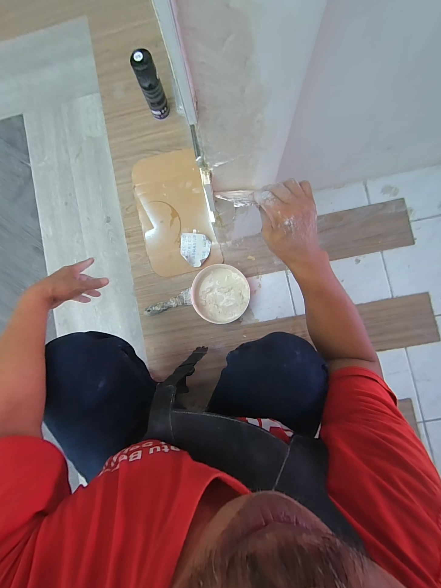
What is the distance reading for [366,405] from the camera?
0.291 m

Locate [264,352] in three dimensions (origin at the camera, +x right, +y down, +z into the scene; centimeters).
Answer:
(6.8, 9.0, 33.8)

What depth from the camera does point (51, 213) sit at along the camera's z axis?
0.769m

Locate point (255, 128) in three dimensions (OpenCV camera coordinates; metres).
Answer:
(0.045, -0.209, 0.275)

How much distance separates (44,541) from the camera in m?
0.165

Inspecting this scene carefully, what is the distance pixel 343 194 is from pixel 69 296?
2.654ft

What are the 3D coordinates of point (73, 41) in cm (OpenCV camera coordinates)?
(-53.0, -91.0, 78.6)

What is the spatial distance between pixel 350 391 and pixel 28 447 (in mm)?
405

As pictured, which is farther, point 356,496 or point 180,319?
point 180,319

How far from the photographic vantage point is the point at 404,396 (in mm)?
663

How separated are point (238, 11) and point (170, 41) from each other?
0.058 metres

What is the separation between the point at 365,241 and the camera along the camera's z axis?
0.680 m

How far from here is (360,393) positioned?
0.307m

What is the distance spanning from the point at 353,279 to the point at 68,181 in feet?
3.362

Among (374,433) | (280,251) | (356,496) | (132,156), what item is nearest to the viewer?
(356,496)

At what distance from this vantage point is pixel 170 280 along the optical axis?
0.733m

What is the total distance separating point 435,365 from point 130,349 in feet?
2.814

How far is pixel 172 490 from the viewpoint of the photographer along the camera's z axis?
0.669ft

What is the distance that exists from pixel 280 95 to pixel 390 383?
81.0cm

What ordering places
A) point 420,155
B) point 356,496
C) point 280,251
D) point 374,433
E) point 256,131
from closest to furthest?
1. point 356,496
2. point 374,433
3. point 256,131
4. point 280,251
5. point 420,155

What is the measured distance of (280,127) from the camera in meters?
0.282

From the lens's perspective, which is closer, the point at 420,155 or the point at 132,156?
the point at 420,155

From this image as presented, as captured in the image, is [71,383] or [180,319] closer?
[71,383]
